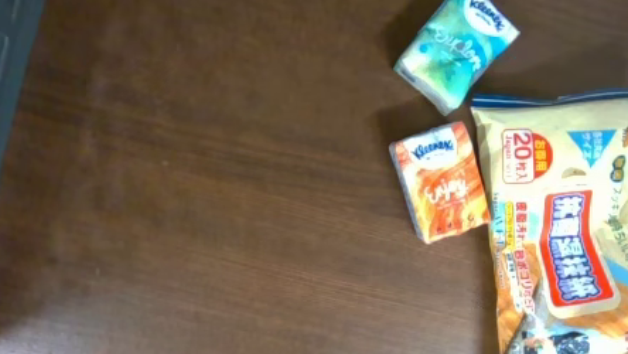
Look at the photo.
**Could you tell me the width of the orange pack near (x=434, y=160)?**
about 5.3 cm

**Can u tell how long the orange pack near (x=434, y=160) is**
about 7.5 cm

**Give the depth of the orange pack near (x=434, y=160) relative to the camera.**
about 31.1 cm

